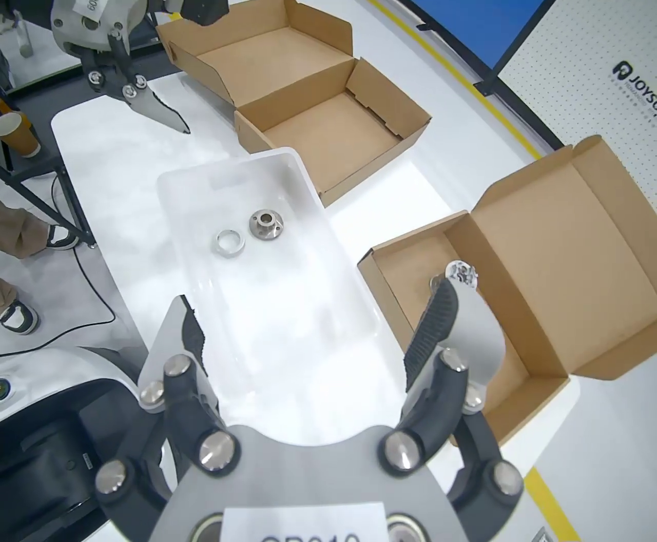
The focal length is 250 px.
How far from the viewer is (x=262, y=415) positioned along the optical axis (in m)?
0.33

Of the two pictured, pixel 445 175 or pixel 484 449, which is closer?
pixel 484 449

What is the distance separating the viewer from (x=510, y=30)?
1150 mm

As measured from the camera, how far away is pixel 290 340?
370 mm

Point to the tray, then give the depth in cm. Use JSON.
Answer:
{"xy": [286, 153], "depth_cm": 36.0}

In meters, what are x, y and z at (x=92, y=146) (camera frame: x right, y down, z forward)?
(-0.417, -0.216, 0.411)

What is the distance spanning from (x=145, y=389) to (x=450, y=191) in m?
1.42

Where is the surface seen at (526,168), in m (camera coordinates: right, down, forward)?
(0.331, -0.160, 0.382)

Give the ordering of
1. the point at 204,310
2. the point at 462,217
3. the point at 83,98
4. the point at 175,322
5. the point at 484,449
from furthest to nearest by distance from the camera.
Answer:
the point at 83,98 > the point at 462,217 > the point at 204,310 > the point at 175,322 > the point at 484,449

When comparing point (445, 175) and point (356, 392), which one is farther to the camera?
point (445, 175)

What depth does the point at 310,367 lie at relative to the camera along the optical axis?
36.5cm

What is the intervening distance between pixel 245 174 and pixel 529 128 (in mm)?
1934

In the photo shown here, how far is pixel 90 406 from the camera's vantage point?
0.56 metres

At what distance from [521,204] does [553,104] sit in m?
1.48

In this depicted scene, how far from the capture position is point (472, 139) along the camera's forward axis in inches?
53.59

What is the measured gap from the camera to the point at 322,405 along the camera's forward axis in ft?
1.16

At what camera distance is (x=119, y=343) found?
0.94 metres

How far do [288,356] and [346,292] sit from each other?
0.417 feet

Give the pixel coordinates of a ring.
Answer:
(229, 242)
